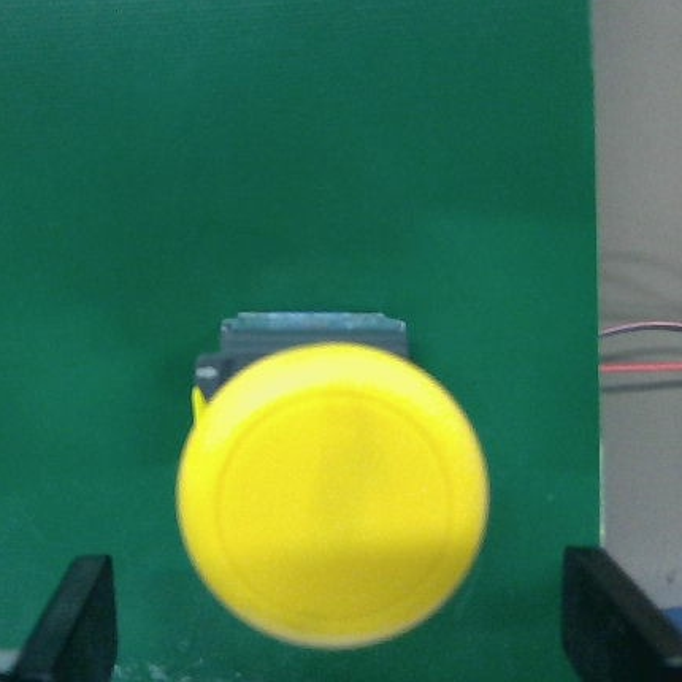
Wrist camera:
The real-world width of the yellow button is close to 6.0 centimeters.
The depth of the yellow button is 13.6 centimeters.
